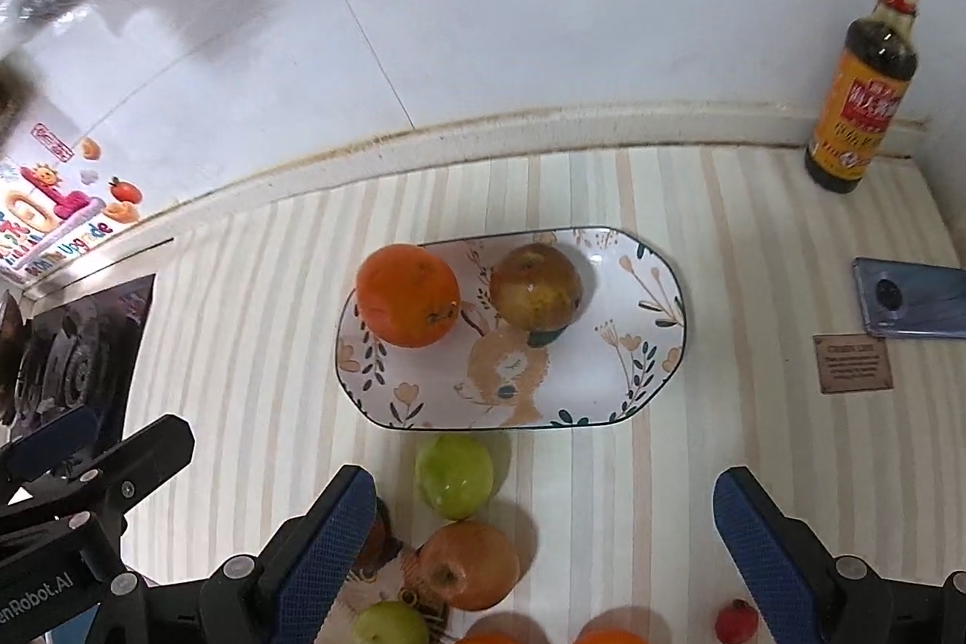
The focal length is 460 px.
estimated width of the brownish apple seen at (535, 284) (cm) ... 6
distance from the tiny red fruit seen at (736, 622) to the brownish apple seen at (535, 284) (cm) ... 27
3D dist the green apple seen at (455, 474) to the dark sauce bottle seen at (868, 78) (cm) ... 42
the oval patterned plate seen at (621, 376) distance from the red-brown apple seen at (470, 566) (cm) ... 17
the oval patterned plate seen at (621, 376) depth (cm) ... 33
